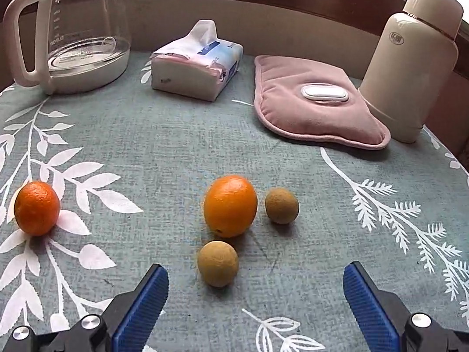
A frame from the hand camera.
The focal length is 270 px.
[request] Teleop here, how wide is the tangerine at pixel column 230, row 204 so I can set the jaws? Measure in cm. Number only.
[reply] 3.7
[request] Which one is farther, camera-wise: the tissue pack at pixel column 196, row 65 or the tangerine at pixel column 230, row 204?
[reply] tissue pack
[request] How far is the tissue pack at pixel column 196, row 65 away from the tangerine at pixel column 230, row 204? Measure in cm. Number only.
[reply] 20.5
